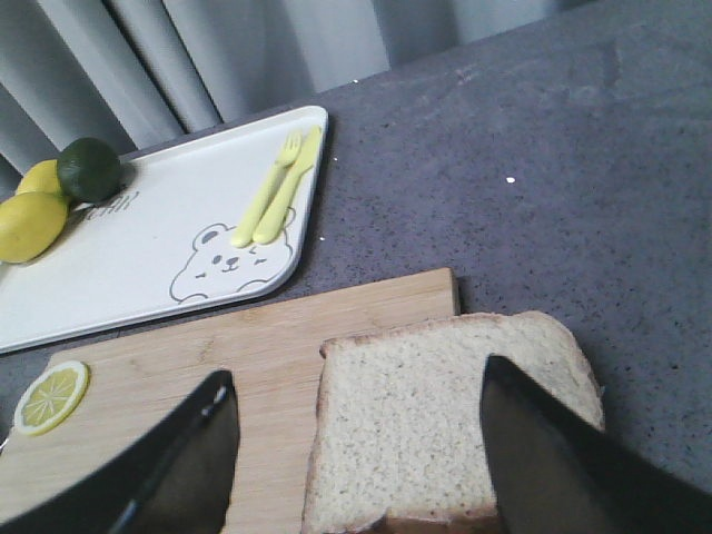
- Left/right offset of the bread with respect to the end effector?
- Right: 1.6 centimetres.
- I want to know the distance between the gripper fingertips and the white bear tray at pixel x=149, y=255.
- Approximately 44.9 centimetres.
- How much farther forward along the gripper's axis is the bread than the fingertips?
- Approximately 10.6 centimetres.
